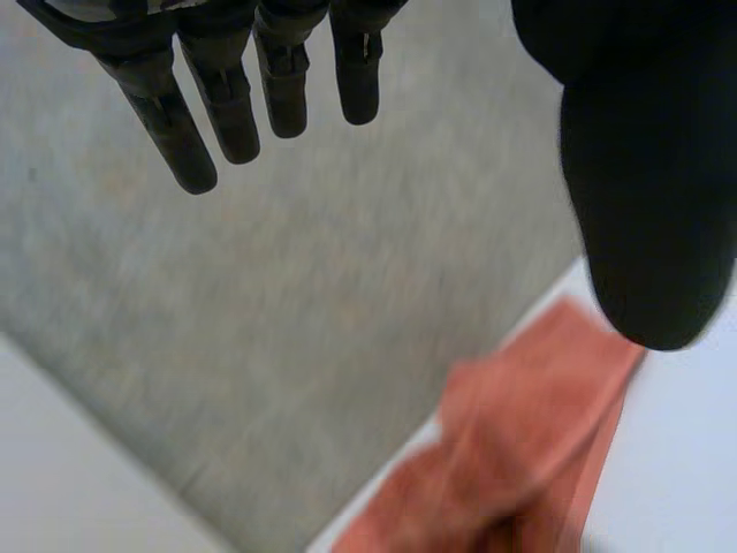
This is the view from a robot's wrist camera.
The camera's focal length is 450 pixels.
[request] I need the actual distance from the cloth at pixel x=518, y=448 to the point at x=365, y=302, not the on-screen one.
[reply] 26.3 centimeters
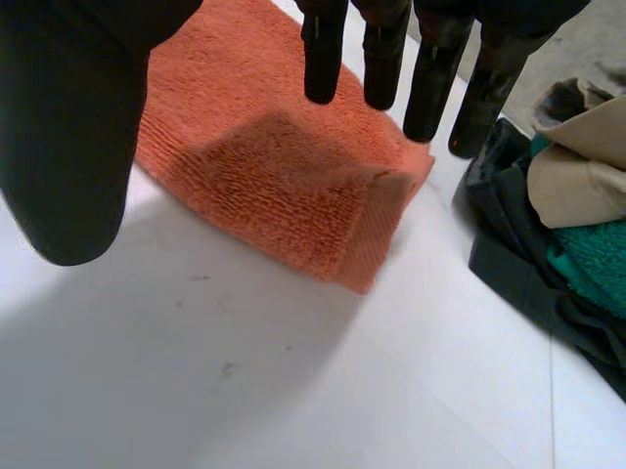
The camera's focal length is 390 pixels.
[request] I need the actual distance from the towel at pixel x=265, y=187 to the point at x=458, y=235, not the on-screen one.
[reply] 14.3 centimeters
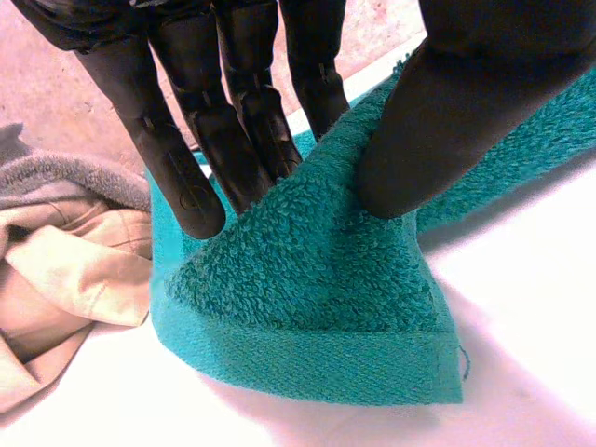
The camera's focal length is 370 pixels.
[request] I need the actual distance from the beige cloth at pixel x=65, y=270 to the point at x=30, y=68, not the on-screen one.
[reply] 42.3 centimeters
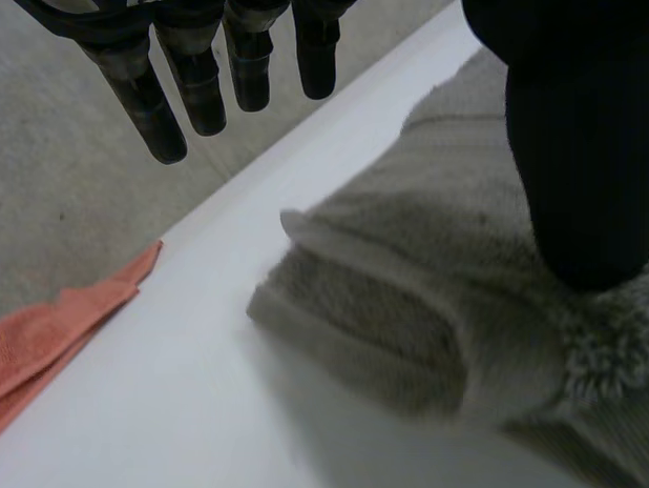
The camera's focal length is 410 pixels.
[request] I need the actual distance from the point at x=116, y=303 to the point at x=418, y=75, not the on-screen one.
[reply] 38.9 centimeters
